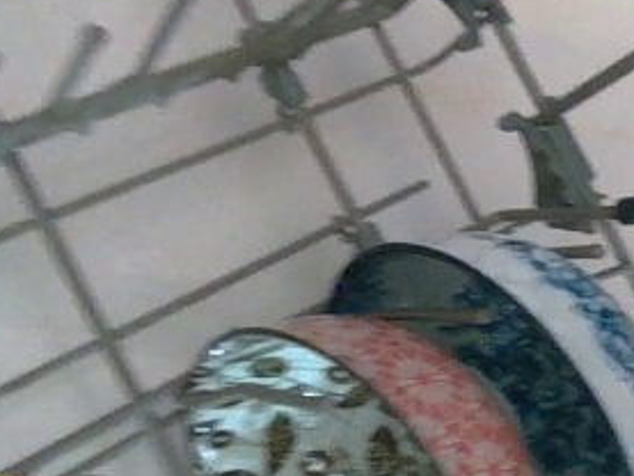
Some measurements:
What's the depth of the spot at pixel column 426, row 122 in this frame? The depth is 32.7 centimeters.
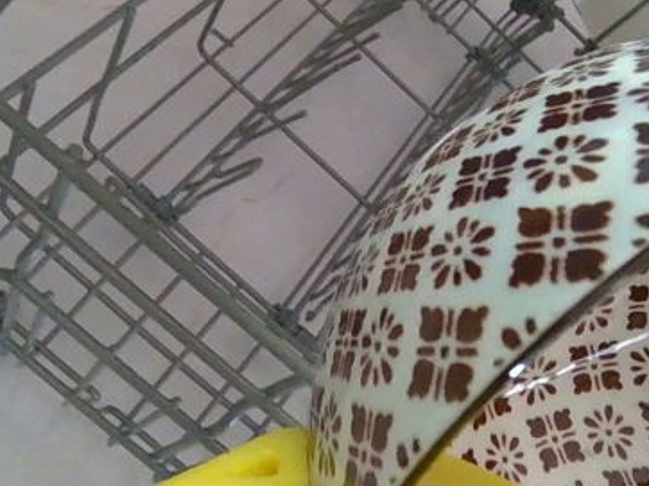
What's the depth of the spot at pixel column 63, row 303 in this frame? The depth is 39.9 centimeters.
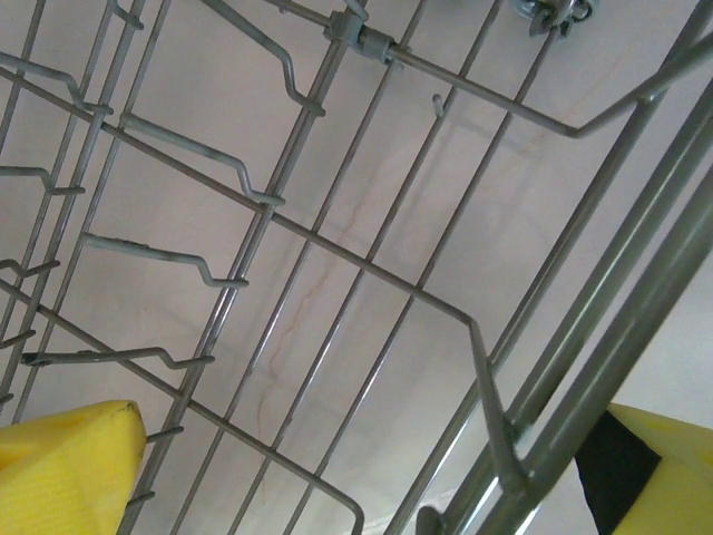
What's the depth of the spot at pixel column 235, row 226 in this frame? The depth is 24.5 centimeters.
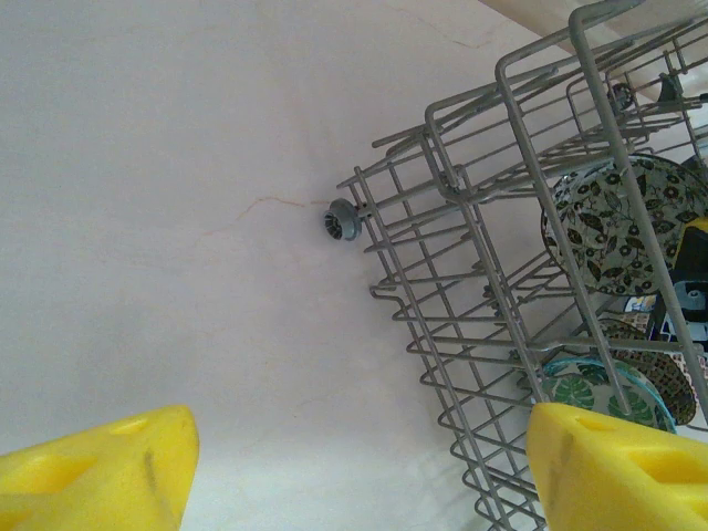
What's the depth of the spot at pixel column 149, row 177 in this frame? The depth is 30.9 centimeters.
